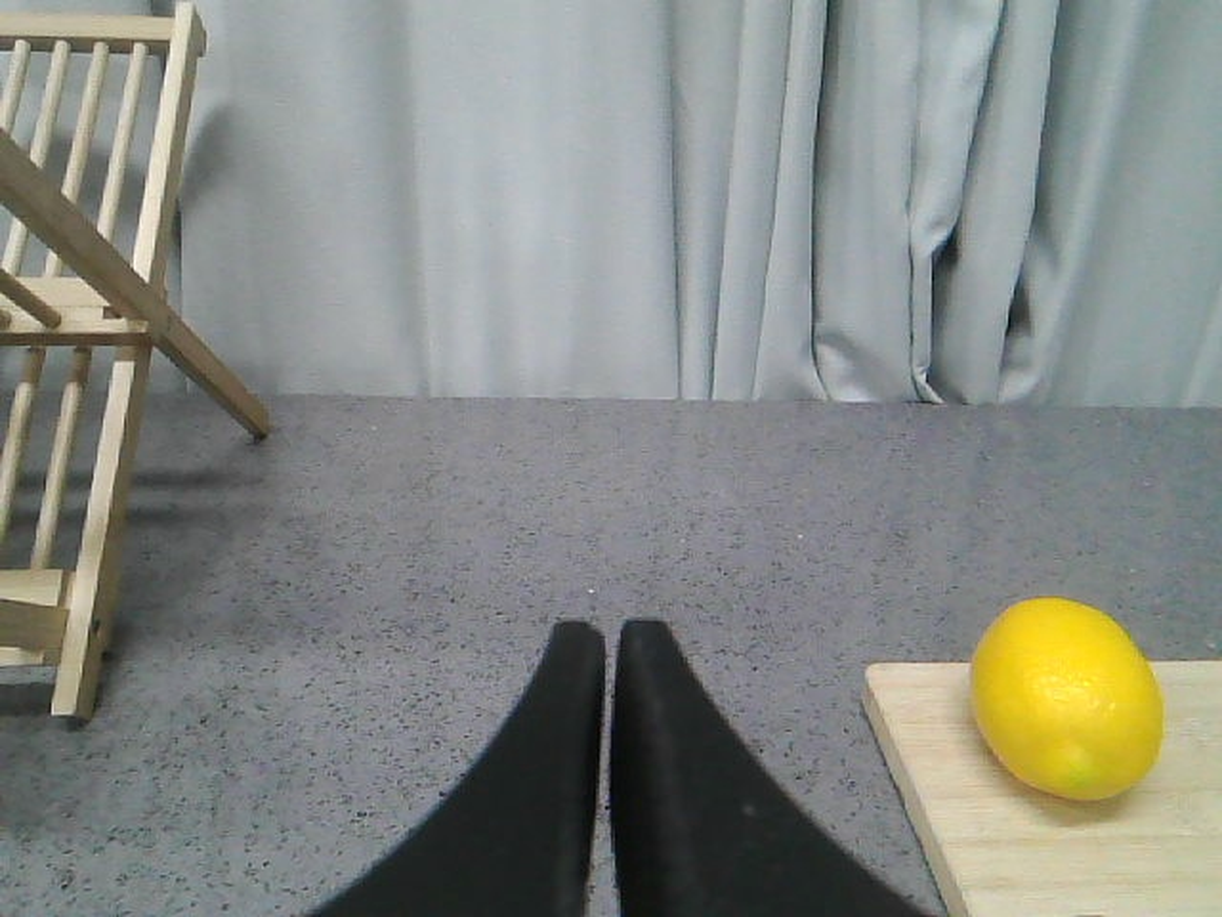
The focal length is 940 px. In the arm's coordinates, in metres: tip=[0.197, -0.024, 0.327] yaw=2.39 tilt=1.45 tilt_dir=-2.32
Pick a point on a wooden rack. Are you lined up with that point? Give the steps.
Wooden rack: pixel (84, 365)
Going straight down, the gripper lands: below the image
Offset right in the image ~ -0.256 m
Offset up in the image ~ 0.350 m
Image right, in the arm's axes = (cos(yaw), sin(yaw)) = (cos(2.39), sin(2.39)) = (-0.731, 0.683)
Image up, in the arm's axes = (-sin(yaw), cos(yaw)) = (-0.683, -0.731)
Move = offset right * image right + offset up * image up = -0.256 * (-0.731, 0.683) + 0.350 * (-0.683, -0.731) = (-0.052, -0.431) m
Target = tip + move = (0.197, -0.024) + (-0.052, -0.431) = (0.145, -0.455) m
Distance to move = sqrt((-0.052)**2 + (-0.431)**2) = 0.434 m
Lined up (within 0.02 m)? 0.434 >= 0.02, so no
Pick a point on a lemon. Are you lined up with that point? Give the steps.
Lemon: pixel (1068, 696)
Going straight down, the gripper lands: below the image
Offset right in the image ~ 0.171 m
Offset up in the image ~ 0.170 m
Image right, in the arm's axes = (cos(yaw), sin(yaw)) = (cos(2.39), sin(2.39)) = (-0.731, 0.683)
Image up, in the arm's axes = (-sin(yaw), cos(yaw)) = (-0.683, -0.731)
Move = offset right * image right + offset up * image up = 0.171 * (-0.731, 0.683) + 0.170 * (-0.683, -0.731) = (-0.241, -0.007) m
Target = tip + move = (0.197, -0.024) + (-0.241, -0.007) = (-0.044, -0.031) m
Distance to move = sqrt((-0.241)**2 + (-0.007)**2) = 0.241 m
Lined up (within 0.02 m)? 0.241 >= 0.02, so no
